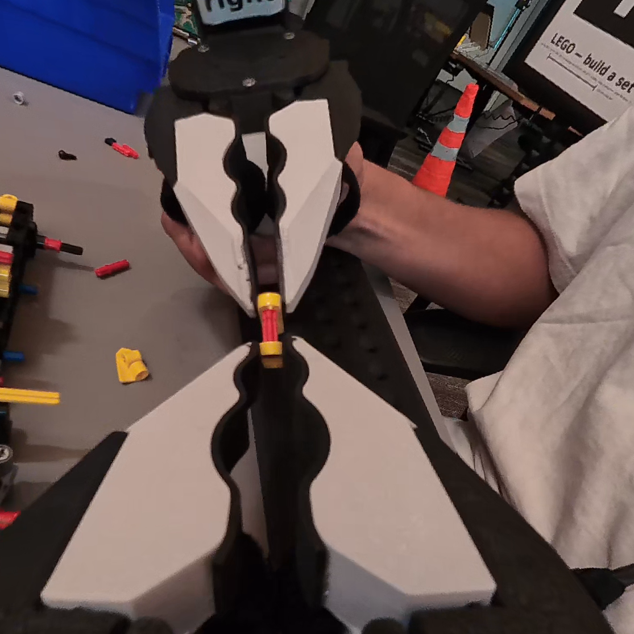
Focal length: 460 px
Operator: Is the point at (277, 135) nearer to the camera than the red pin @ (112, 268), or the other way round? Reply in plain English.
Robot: Going with the point at (277, 135).
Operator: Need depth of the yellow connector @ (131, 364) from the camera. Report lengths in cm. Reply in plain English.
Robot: 21.8 cm.
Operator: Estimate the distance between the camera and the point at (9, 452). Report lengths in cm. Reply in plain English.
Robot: I'd estimate 13.9 cm.
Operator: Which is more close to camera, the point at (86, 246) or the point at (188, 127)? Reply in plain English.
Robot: Looks like the point at (188, 127).
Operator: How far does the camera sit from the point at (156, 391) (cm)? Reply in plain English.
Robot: 21.9 cm, roughly.
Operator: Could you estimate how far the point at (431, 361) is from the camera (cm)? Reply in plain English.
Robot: About 40.6 cm from the camera.
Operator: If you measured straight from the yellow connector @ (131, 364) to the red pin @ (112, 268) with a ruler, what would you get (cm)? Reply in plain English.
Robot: About 7.7 cm, straight-line.
